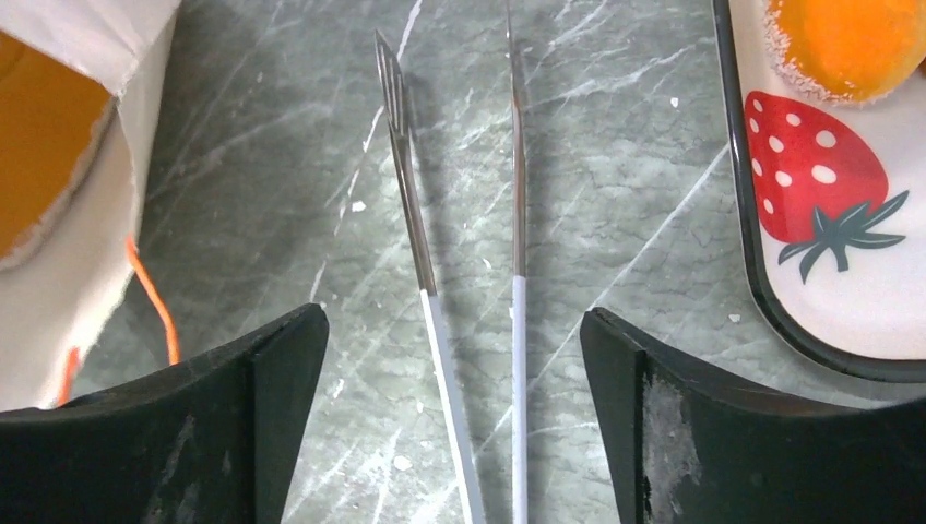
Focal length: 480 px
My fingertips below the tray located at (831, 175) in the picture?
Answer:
yes
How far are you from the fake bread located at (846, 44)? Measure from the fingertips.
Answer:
6.7 in
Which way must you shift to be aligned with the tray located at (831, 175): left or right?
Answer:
right
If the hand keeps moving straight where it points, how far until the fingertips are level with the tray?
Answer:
3.1 in
